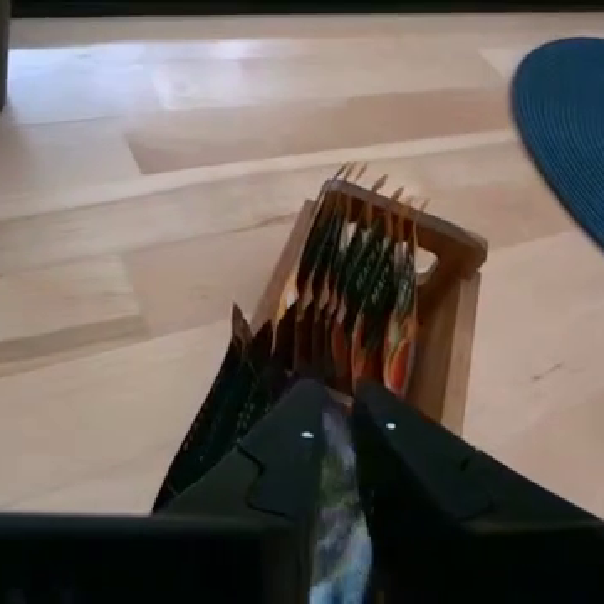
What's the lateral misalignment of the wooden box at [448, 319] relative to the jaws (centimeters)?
Should be 6.0 centimeters right.
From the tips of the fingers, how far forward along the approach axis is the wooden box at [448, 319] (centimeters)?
I'd say 10.1 centimeters.
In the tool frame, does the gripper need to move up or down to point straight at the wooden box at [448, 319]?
Shift down.
